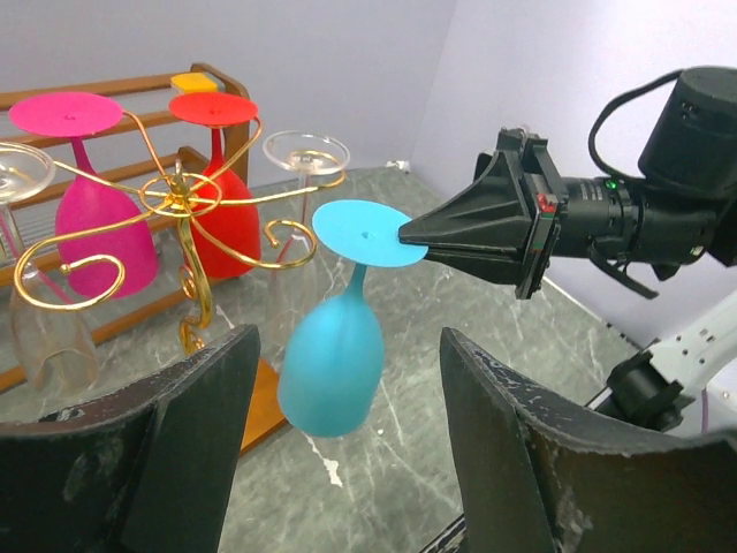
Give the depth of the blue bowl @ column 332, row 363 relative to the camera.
around 31.6 centimeters
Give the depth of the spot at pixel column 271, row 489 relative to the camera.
around 49.8 centimeters
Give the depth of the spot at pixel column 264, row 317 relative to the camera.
around 68.6 centimeters
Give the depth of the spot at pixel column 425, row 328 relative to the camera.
around 73.8 centimeters
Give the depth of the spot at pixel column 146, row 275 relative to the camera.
around 42.1 centimeters
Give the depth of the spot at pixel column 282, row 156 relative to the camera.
around 35.0 centimeters
